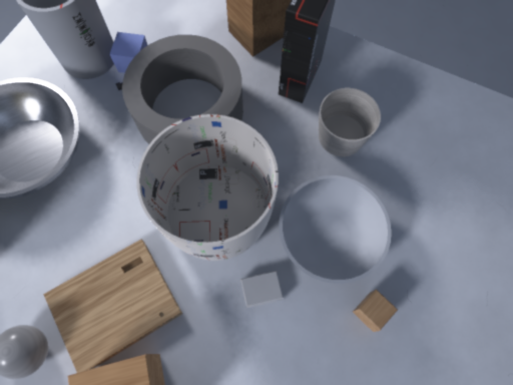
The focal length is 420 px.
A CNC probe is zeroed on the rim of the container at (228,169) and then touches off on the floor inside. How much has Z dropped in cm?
approximately 8.0 cm
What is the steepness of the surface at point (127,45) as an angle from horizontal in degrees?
approximately 0 deg
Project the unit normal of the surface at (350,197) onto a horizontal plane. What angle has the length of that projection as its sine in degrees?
approximately 50 deg
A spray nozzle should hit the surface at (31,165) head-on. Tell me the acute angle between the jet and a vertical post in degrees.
approximately 0 deg
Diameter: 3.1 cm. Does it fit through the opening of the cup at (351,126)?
yes
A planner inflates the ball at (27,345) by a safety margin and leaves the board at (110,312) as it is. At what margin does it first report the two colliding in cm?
approximately 1.0 cm
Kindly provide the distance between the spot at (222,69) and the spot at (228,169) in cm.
approximately 9.2 cm
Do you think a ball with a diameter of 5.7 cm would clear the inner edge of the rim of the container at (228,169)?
yes
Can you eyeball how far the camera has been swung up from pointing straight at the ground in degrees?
approximately 21 deg
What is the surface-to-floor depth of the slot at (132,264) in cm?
approximately 0.5 cm
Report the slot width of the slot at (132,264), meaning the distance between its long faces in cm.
approximately 0.6 cm
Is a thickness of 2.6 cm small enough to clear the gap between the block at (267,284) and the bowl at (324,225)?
no
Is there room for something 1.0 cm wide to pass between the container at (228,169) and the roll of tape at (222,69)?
no
